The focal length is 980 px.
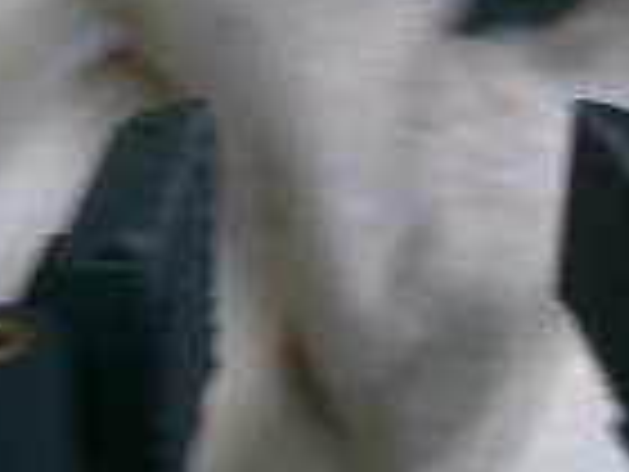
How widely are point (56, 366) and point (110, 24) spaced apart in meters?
0.095

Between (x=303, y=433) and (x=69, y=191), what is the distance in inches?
1.91

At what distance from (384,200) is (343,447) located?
3.4 centimetres

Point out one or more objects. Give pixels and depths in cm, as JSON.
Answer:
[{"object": "sock", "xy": [343, 69], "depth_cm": 13.0}]

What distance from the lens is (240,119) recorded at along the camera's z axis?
0.439ft

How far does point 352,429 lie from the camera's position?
0.438ft

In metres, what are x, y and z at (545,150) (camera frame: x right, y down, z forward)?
(0.033, -0.012, 0.140)

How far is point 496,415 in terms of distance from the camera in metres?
0.140

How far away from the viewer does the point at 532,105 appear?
0.460 ft

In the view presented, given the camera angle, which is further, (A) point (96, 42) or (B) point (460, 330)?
(A) point (96, 42)

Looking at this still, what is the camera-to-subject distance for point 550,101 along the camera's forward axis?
0.142 m

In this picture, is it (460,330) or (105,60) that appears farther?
(105,60)

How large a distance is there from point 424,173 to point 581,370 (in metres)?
0.039

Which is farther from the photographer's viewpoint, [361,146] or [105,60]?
[105,60]

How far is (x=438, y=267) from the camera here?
12.9cm

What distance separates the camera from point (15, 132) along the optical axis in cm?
14.6

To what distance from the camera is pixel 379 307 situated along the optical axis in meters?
0.126

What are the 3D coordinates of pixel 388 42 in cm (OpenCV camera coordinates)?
(1.0, -2.7, 13.2)
